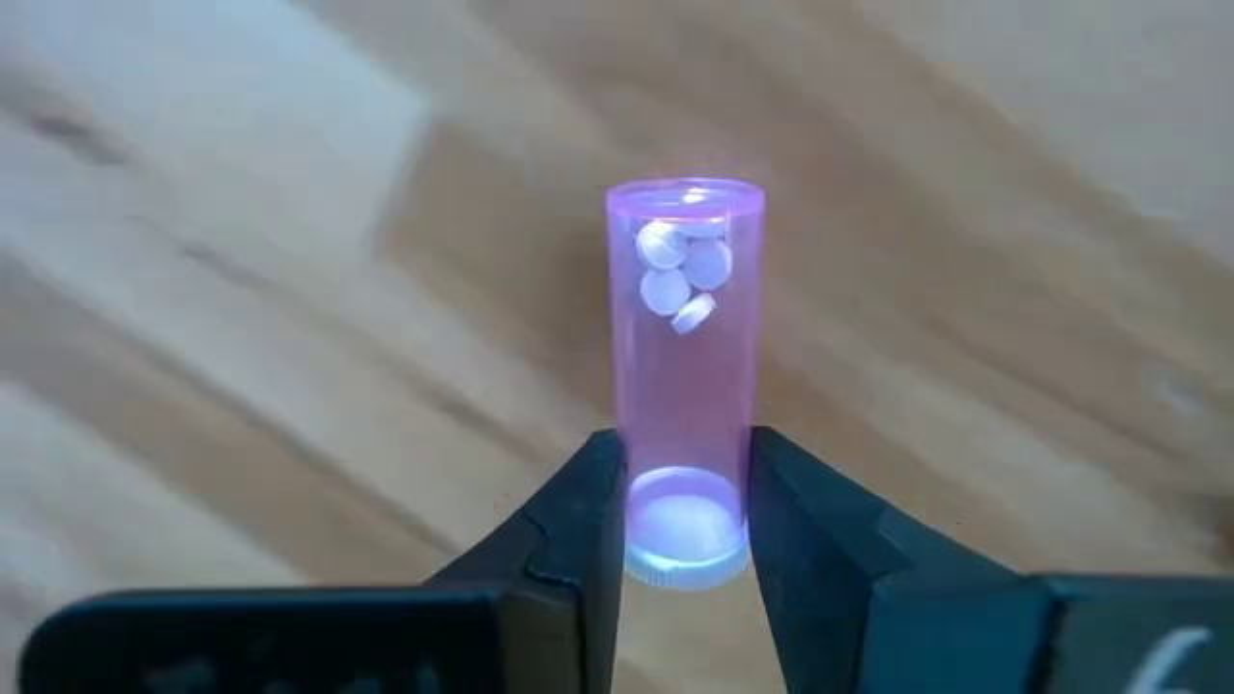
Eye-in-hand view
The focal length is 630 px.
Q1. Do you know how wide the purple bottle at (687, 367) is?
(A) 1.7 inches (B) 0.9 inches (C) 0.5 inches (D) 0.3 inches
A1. B

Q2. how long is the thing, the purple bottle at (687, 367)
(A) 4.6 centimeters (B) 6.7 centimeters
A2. B

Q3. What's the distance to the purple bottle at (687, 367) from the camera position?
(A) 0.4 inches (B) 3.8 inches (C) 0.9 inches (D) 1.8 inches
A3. B

